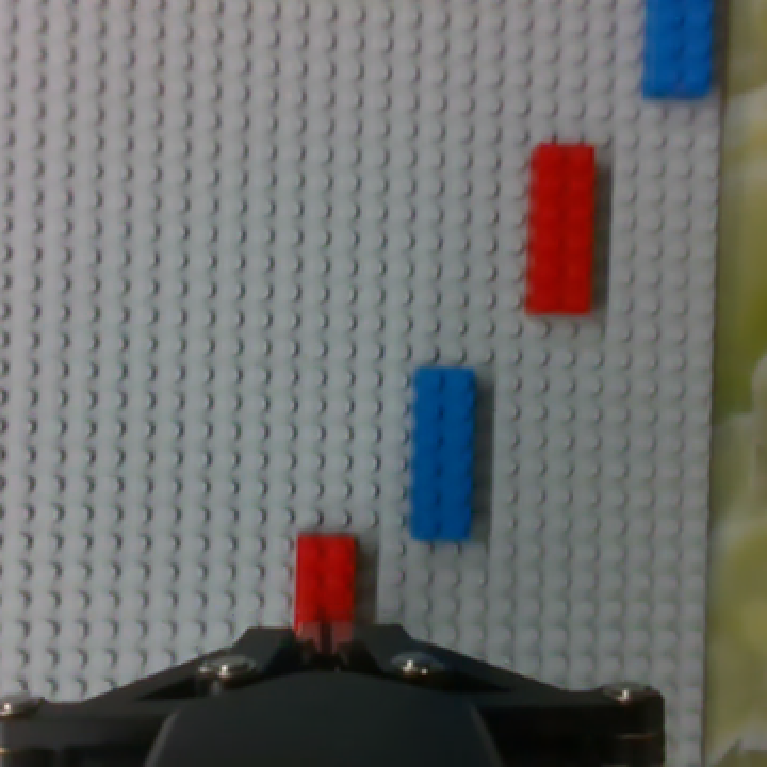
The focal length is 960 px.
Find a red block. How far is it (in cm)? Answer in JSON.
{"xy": [563, 160], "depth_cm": 26.3}
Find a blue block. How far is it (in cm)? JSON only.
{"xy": [446, 384], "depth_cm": 26.3}
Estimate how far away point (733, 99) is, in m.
0.280
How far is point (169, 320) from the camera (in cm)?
26.5
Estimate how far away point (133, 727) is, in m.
0.115
